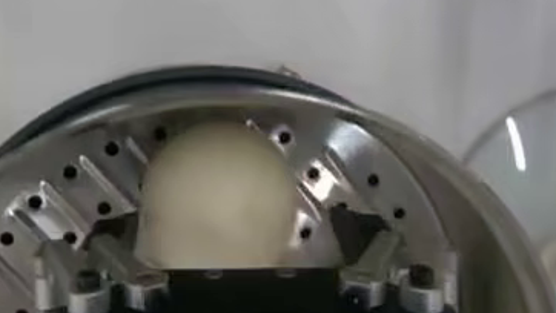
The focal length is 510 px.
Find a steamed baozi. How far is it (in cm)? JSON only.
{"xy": [214, 195], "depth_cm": 21.0}
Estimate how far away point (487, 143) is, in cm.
43.1
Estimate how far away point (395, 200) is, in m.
0.268
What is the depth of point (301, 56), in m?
0.398
